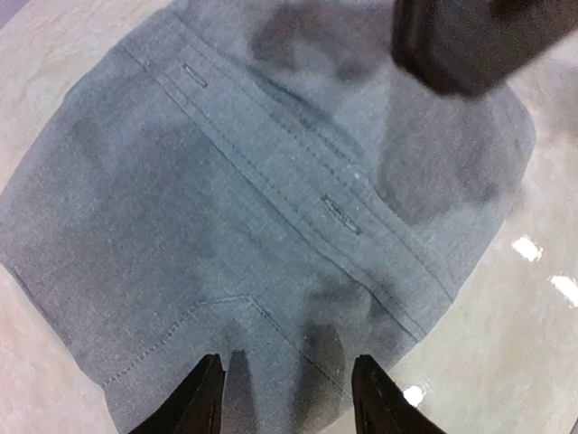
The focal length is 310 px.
depth check: the surface at (151,280) vs the surface at (54,61), which is farther Answer: the surface at (54,61)
Say the depth of the surface at (228,353). Roughly is fine. Answer: 4 in
What's the camera depth reading for the surface at (236,44)? Roughly is fine. Answer: 5 in
Quick check: how far is the surface at (151,280) from the surface at (228,353)? Roughly is fine. Answer: 2 in
Compute the depth of the surface at (231,34) in camera coordinates. Roughly is fine. Answer: 5 in
Please tell me the depth of the surface at (349,270) as seen from the camera. Roughly is fine. Answer: 5 in
